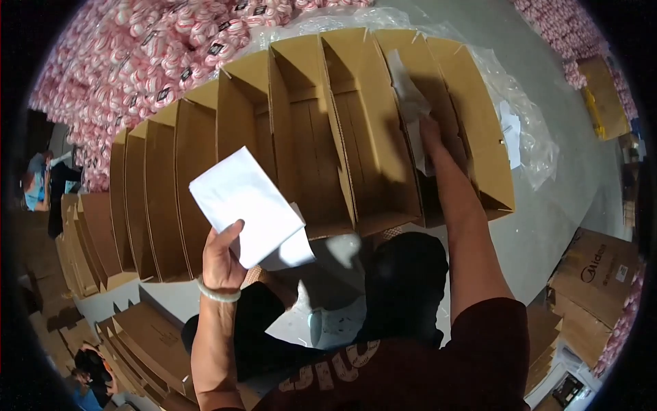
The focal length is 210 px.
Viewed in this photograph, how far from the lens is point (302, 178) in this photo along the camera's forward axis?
28.04 inches

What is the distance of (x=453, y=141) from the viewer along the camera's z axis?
429mm

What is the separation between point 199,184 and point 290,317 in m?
0.66

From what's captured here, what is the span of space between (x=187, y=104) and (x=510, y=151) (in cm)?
122.0

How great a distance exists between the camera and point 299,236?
423mm

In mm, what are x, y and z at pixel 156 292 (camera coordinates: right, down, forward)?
(-811, 381, 649)

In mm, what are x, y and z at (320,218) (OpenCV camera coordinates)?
(-39, 32, 713)

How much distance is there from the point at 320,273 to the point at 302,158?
0.41 m

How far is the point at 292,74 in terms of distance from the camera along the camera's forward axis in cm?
63.0

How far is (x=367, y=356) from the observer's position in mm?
219

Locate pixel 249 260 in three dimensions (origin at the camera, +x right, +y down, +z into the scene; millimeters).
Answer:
(-125, 77, 295)

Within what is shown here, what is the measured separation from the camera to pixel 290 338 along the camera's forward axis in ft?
2.44

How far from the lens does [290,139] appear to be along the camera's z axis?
0.70 meters

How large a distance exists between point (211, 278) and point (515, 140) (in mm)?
1109

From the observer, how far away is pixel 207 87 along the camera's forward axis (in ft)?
1.67

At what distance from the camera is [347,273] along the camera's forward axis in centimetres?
71.1

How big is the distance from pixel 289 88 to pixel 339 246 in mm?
592
